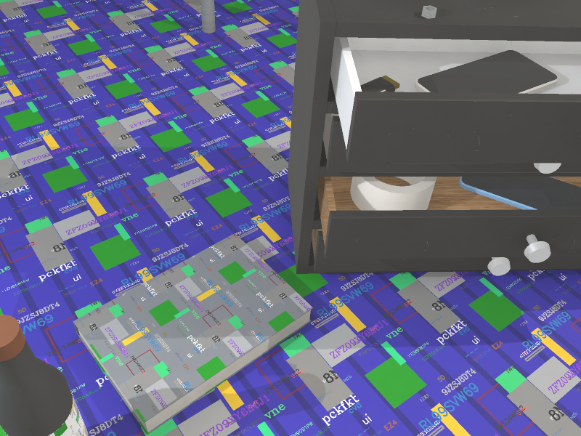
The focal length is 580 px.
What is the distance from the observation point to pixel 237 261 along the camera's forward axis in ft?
2.49

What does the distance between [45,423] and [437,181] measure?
54.2 centimetres

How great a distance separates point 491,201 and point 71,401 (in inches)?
21.41

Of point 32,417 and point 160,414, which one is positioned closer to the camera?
point 32,417

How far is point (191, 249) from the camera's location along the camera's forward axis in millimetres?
807

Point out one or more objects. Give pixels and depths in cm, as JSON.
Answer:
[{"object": "phone", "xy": [491, 76], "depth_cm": 62.8}, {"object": "book", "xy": [191, 329], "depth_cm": 68.1}, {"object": "nut", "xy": [429, 11], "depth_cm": 54.7}]

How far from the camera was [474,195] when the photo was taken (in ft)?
2.50

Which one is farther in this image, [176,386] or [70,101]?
[70,101]

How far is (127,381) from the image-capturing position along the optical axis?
630 millimetres

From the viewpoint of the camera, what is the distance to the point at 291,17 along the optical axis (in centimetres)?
132.1

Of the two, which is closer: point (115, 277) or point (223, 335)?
point (223, 335)

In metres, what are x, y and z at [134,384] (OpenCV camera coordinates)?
(-0.167, 0.178, 0.628)

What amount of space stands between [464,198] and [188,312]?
378 mm

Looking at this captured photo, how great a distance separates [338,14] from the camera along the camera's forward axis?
0.55 meters

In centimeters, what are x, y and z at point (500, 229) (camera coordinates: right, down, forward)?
(23.5, 1.3, 65.3)

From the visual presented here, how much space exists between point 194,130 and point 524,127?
61.8 cm

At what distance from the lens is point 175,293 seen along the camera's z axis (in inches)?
28.22

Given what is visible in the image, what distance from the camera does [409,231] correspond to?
0.65 m
